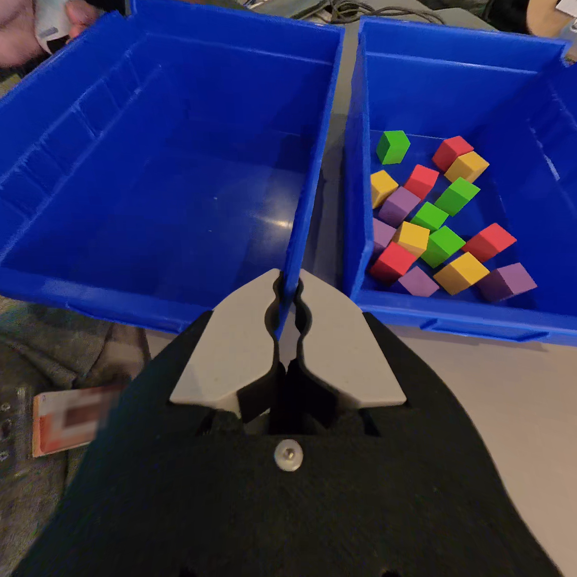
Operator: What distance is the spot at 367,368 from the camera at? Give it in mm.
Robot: 73 mm.
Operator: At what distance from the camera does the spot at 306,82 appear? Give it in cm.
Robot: 26.4 cm.
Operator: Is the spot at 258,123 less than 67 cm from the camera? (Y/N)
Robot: Y.
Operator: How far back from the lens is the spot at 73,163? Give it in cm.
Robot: 20.5 cm.
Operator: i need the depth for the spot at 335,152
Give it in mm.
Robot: 308 mm.
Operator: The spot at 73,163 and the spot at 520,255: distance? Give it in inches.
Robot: 16.7 in.
